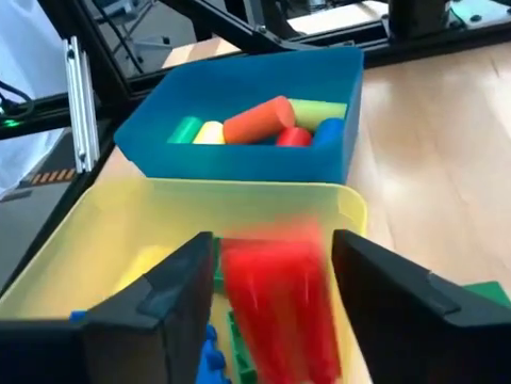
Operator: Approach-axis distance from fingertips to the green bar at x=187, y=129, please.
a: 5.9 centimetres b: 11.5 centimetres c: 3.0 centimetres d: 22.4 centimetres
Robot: d
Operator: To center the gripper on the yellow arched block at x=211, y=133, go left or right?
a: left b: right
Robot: a
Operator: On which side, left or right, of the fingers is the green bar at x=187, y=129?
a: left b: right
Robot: a
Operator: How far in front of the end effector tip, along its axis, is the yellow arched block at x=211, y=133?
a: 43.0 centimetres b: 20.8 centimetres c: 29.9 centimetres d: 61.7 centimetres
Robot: b
